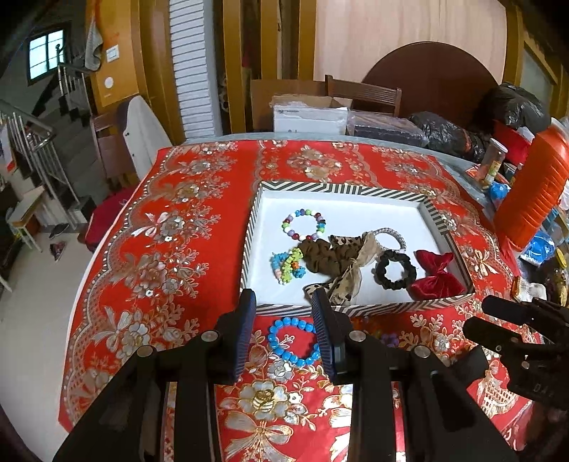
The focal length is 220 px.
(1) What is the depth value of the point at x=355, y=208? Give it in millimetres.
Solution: Approximately 377 mm.
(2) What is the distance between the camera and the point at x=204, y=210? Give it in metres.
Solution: Its depth is about 0.374 m.
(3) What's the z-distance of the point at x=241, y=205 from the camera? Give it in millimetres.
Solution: 382 mm from the camera.
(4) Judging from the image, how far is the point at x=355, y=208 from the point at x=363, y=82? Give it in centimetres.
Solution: They're about 100.2 cm apart.
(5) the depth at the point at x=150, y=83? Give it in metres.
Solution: Estimated at 0.715 m.
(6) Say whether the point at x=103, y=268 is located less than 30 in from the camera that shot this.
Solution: Yes
